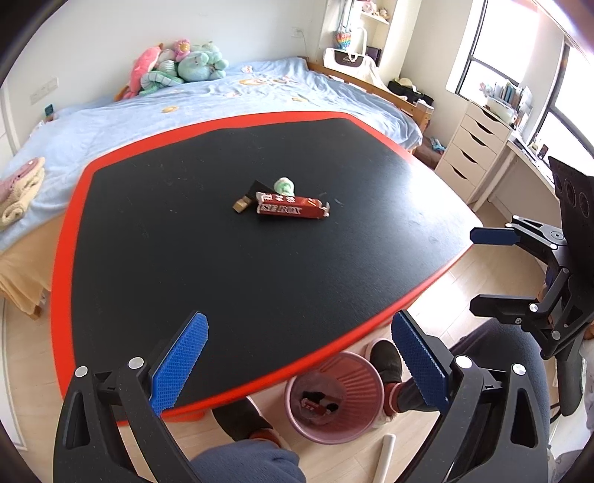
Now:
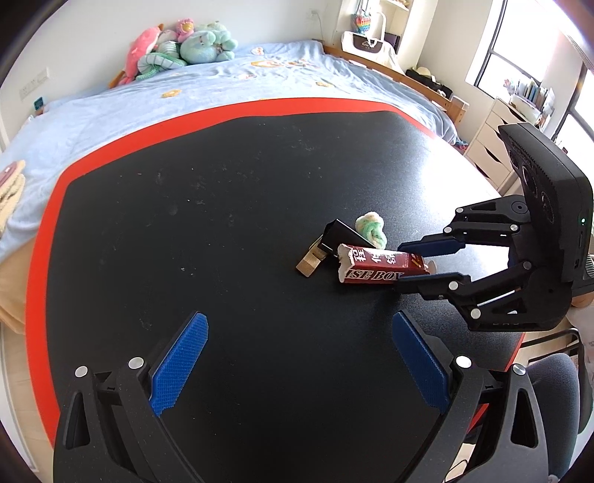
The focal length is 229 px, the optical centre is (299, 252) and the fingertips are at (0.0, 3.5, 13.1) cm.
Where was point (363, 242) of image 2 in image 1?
[274, 192]
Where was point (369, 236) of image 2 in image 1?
[280, 190]
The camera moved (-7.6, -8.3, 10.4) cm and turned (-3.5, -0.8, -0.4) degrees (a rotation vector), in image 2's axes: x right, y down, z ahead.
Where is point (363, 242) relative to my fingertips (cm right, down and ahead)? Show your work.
Match in image 1: (274, 192)
Lens distortion: small
Without the rotation = (274, 192) rotated by (3.5, 0.8, 0.4) degrees = (277, 177)
Shift in x = 277 - 363 = -86 px
Pixels from centre = 277 - 299 = -22 px
Depth = (focal length × move right - pixels from centre × move ahead) / shift = (229 × (-7.6) - (-22) × 10.4) / (-86) = (-1740.4 - (-228.8)) / (-86) = -1511.6 / (-86) = 17.6 cm
Right of the camera = (x - centre x) × depth / focal length = (363 - 299) × 17.6 / 229 = 4.9 cm
Down from the camera = (y - centre y) × depth / focal length = (242 - 252) × 17.6 / 229 = -0.8 cm
From the fingertips = (right, down, depth) - fingertips = (4.9, -0.8, 17.6) - (0.0, 3.5, 13.1) = (4.9, -4.3, 4.5) cm
Between the fingers? no
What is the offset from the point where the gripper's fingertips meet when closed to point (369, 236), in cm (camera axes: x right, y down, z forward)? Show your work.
Match in image 1: (280, 190)
Lens distortion: small
Without the rotation = (280, 190) rotated by (3.5, 0.8, 0.4) degrees = (283, 175)
Shift in x = 283 - 369 = -86 px
Pixels from centre = 283 - 299 = -16 px
Depth = (focal length × move right - pixels from centre × move ahead) / shift = (229 × (-7.6) - (-16) × 10.4) / (-86) = (-1740.4 - (-166.4)) / (-86) = -1574 / (-86) = 18.3 cm
Right of the camera ≈ 5.8 cm
Down from the camera ≈ -1.3 cm
From the fingertips = (right, down, depth) - fingertips = (5.8, -1.3, 18.3) - (0.0, 3.5, 13.1) = (5.8, -4.8, 5.2) cm
Between the fingers? no
